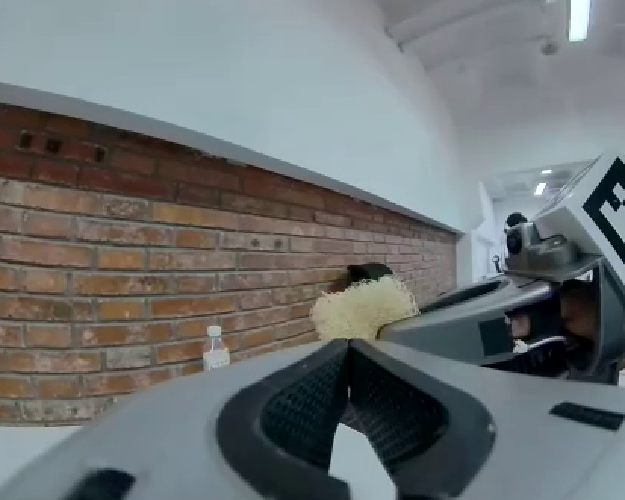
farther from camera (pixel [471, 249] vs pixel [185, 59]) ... pixel [471, 249]
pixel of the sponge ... [363, 308]
